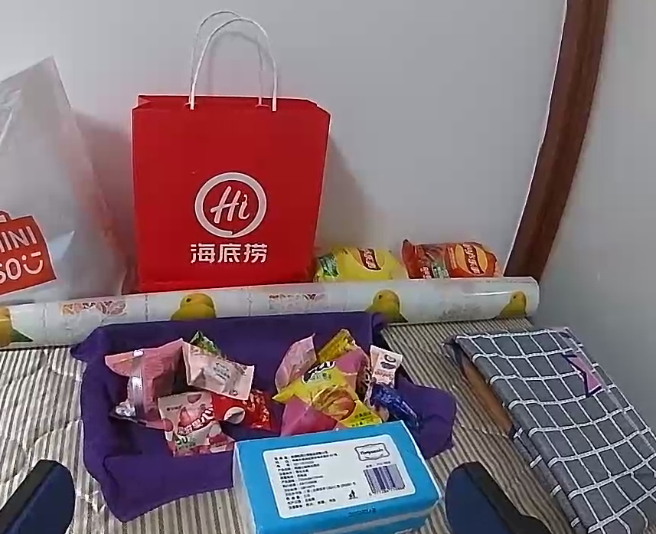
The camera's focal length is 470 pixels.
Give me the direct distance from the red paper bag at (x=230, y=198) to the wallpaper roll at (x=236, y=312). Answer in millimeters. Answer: 136 millimeters
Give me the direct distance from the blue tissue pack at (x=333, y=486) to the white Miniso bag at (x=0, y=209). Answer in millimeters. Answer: 441 millimeters
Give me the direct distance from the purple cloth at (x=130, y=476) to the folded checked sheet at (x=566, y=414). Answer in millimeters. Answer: 496 millimeters
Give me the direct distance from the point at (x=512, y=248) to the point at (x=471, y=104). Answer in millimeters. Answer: 317 millimeters
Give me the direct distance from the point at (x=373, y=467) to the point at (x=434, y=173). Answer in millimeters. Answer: 533 millimeters
